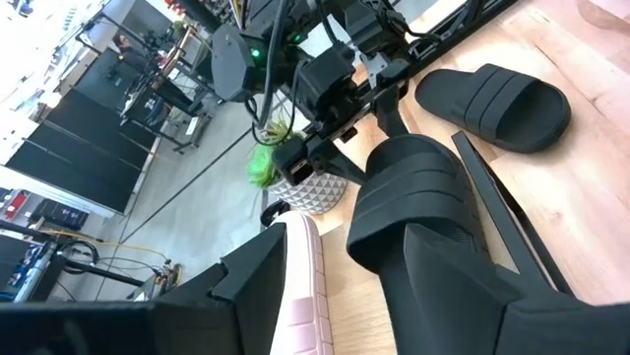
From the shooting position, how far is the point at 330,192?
0.603 meters

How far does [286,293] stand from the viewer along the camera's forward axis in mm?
333

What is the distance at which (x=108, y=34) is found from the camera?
4154mm

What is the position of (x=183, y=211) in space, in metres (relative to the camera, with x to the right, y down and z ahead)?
(-1.467, 0.336, 3.478)

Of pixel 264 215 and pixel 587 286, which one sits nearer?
pixel 587 286

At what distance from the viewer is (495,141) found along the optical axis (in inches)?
16.75

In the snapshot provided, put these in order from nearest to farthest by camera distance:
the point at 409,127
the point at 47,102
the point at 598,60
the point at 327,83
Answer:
the point at 327,83
the point at 598,60
the point at 409,127
the point at 47,102

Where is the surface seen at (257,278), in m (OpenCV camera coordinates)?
(-0.013, 0.022, 0.070)

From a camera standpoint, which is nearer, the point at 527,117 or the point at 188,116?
the point at 527,117

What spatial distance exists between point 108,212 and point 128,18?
8.891ft

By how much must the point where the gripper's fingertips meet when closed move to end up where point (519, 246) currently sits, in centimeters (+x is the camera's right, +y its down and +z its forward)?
(12.4, 2.4, 10.2)

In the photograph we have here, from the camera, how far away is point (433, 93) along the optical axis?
0.545m

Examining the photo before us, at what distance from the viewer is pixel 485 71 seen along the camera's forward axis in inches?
17.78

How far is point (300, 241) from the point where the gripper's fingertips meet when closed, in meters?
0.267

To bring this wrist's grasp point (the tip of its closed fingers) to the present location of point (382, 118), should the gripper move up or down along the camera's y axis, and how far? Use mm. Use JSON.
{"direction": "up", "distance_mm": 87}

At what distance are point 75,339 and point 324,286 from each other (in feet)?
1.046

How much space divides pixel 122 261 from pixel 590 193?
4246mm

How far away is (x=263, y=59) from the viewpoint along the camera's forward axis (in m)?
0.333

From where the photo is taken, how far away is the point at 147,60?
167.31 inches

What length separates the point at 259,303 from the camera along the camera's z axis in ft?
0.237

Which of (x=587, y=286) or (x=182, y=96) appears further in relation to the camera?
(x=182, y=96)

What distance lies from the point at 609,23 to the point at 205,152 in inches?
154.06

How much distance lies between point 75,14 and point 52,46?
1.791 feet

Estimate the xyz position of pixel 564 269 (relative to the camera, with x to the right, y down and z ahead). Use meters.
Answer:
(0.254, 0.091, 0.324)

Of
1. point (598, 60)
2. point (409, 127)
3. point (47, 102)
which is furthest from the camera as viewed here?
point (47, 102)

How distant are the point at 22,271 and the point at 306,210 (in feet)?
9.264

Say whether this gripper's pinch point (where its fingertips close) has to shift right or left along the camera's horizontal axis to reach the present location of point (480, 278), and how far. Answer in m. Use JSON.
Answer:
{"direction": "right", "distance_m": 0.025}
